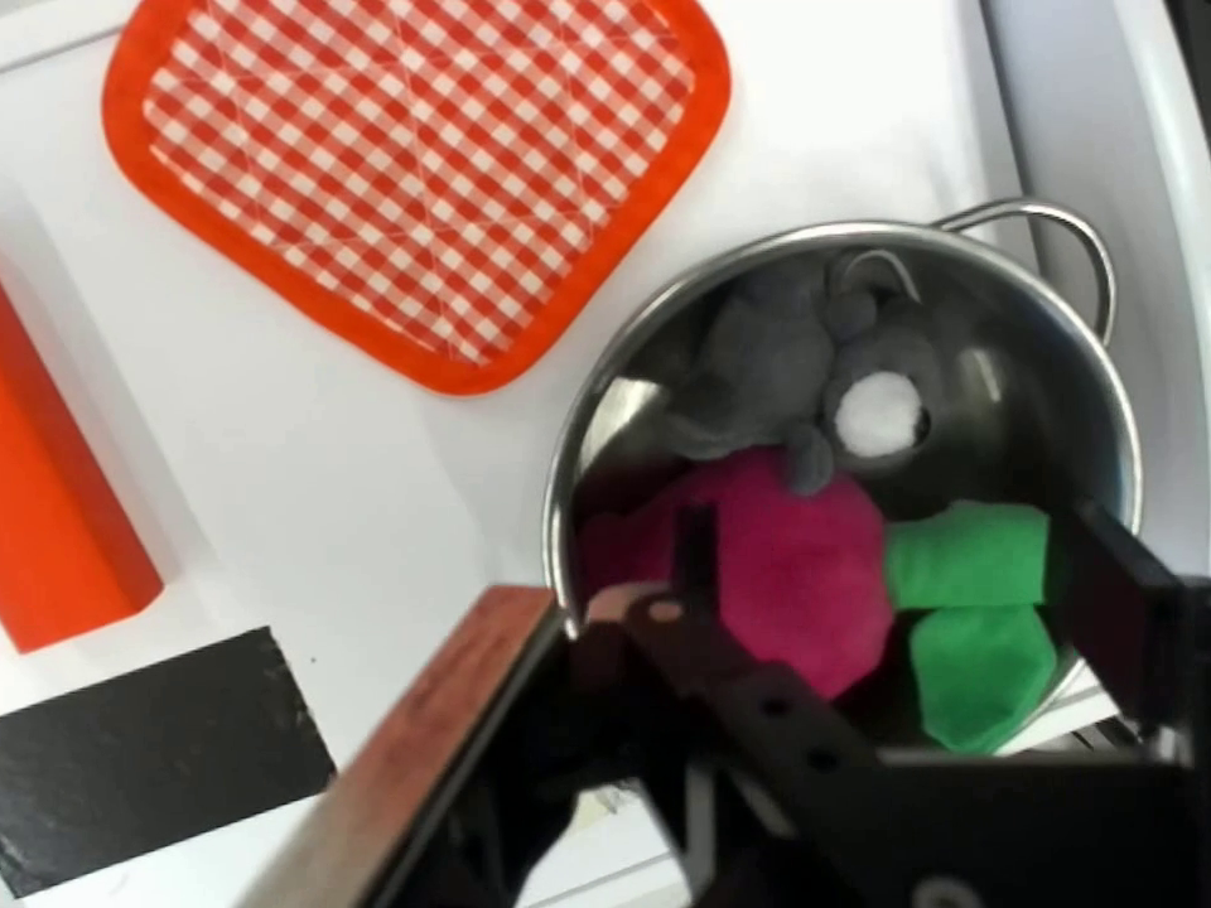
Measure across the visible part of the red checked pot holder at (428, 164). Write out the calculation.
Physical size ≈ 11.5 cm
Opposite edges: (146, 197), (671, 197)
Apparent size = 671 − 146 = 525 px
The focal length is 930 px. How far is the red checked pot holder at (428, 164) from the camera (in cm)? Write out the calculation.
Distance from the camera = focal length × physical size / apparent size = 930 × 11.5 / 525 = 20.4 cm
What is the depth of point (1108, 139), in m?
0.191
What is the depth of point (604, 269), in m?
0.221
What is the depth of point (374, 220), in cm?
21.2
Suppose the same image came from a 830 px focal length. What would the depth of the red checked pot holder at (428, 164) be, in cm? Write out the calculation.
Distance from the camera = focal length × physical size / apparent size = 830 × 11.5 / 525 = 18.2 cm
